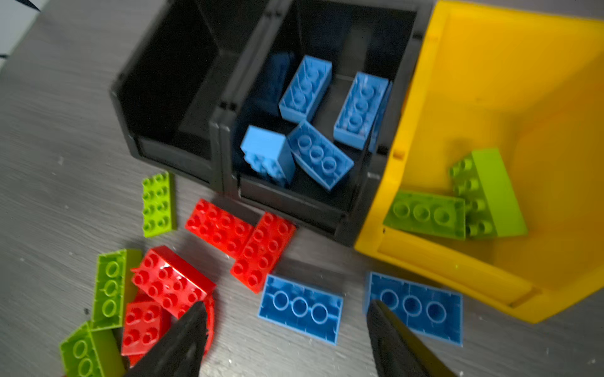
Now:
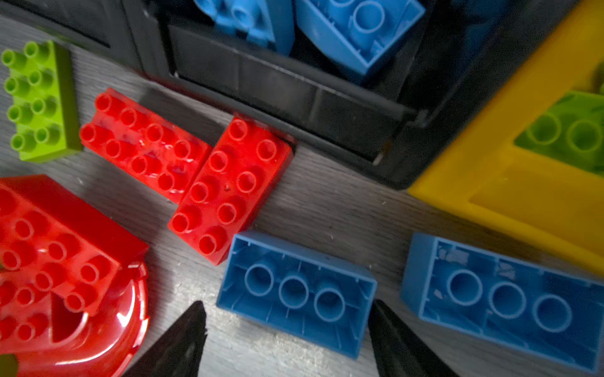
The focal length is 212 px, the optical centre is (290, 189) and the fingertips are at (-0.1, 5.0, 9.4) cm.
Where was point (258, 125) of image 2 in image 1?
[278, 216]
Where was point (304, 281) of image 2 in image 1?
[305, 300]
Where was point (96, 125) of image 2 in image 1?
[194, 218]
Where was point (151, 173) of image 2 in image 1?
[223, 242]
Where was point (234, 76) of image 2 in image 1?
[267, 197]
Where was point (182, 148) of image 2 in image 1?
[239, 228]
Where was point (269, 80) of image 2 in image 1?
[283, 199]
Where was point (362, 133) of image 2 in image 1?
[326, 221]
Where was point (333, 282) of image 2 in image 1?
[321, 300]
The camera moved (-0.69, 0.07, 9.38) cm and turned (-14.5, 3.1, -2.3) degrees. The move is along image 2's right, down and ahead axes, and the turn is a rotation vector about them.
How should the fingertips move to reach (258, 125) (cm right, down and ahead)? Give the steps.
Match in image 1: (278, 216)
Lens distortion: small, but non-square pixels can throw off triangulation
Depth by eye ≈ 9.2 cm
Right of the camera ≈ -1.4 cm
Down from the camera ≈ -2.6 cm
Offset = (right, down, depth) - fingertips = (-1.4, -2.6, 9.2) - (-0.1, 5.0, 9.4) = (-1.3, -7.6, -0.2) cm
Between the fingers? no
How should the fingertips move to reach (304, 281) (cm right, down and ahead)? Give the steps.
Match in image 1: (305, 300)
Lens distortion: small, but non-square pixels can throw off triangulation
Depth by eye ≈ 9.2 cm
Right of the camera ≈ 0.6 cm
Down from the camera ≈ 3.8 cm
Offset = (right, down, depth) - fingertips = (0.6, 3.8, 9.2) - (-0.1, 5.0, 9.4) = (0.7, -1.2, -0.2) cm
Between the fingers? maybe
